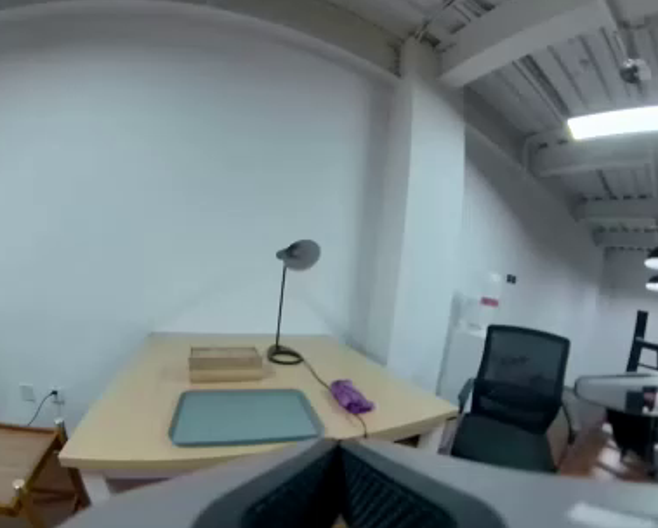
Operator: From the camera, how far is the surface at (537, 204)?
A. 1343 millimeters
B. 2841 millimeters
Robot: B
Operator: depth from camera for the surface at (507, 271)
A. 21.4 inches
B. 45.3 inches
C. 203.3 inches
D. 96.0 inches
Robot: D
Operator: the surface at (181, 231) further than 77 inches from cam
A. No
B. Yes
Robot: A
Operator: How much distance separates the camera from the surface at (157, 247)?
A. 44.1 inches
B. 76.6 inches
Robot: A
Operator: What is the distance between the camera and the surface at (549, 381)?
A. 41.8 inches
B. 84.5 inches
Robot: A
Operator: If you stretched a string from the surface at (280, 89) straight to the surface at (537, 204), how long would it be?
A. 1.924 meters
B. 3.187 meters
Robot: B
